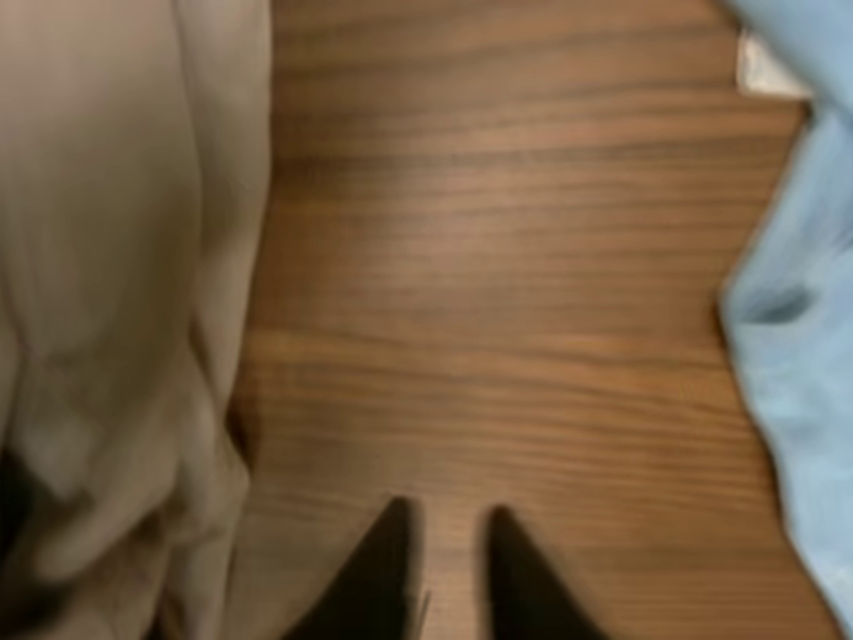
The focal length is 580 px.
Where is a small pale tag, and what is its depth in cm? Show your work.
Location: (768, 80)
Edge pixels: (746, 94), (780, 60)
Size in the image = sqrt((780 - 746)**2 + (94 - 60)**2) = 48 px
Real size ~ 1.6 cm
Depth = focal length * real size / size in the image = 580 * 1.6 / 48 = 19.3 cm
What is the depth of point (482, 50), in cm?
17.2
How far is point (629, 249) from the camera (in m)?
0.192
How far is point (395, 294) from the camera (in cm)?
18.3
